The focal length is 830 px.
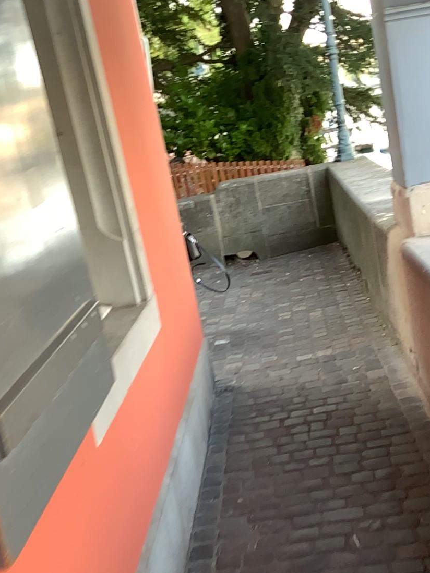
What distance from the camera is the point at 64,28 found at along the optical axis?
2847 mm

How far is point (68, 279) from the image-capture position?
1.89 metres

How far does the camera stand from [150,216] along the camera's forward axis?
3.38 metres

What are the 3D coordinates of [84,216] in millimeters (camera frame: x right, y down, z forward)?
(-379, -201, 2442)

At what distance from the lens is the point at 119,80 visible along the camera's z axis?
3376mm

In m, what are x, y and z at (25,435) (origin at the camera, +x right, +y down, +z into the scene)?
(-0.32, 0.25, 1.40)

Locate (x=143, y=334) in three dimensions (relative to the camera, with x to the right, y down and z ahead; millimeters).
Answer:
(-254, 169, 2943)

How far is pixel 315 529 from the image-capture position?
2.75 meters

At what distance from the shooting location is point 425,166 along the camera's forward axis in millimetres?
3701

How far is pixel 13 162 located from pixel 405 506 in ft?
5.99

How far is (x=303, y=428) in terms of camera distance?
3642 millimetres

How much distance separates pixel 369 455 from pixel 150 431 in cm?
97

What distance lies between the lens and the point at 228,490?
318cm

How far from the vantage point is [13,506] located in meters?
1.31
